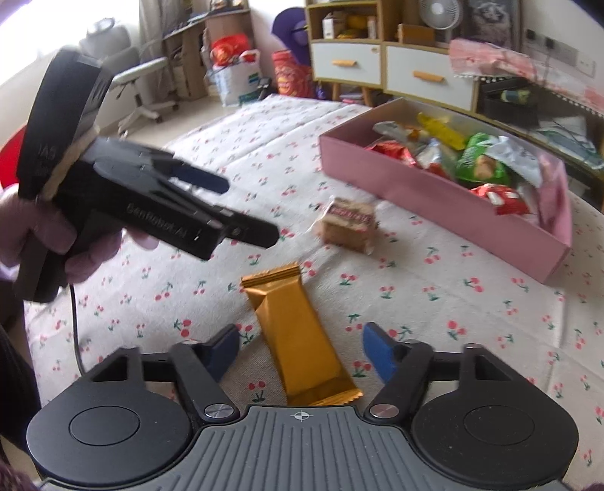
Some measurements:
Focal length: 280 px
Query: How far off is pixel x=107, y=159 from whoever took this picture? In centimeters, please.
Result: Approx. 12.8cm.
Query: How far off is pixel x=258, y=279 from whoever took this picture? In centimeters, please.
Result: Approx. 17.0cm.
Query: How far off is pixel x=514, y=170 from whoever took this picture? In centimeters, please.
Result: Approx. 19.7cm.
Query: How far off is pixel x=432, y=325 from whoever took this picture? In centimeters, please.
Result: Approx. 16.7cm.
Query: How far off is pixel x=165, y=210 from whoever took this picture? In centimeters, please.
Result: Approx. 12.4cm.
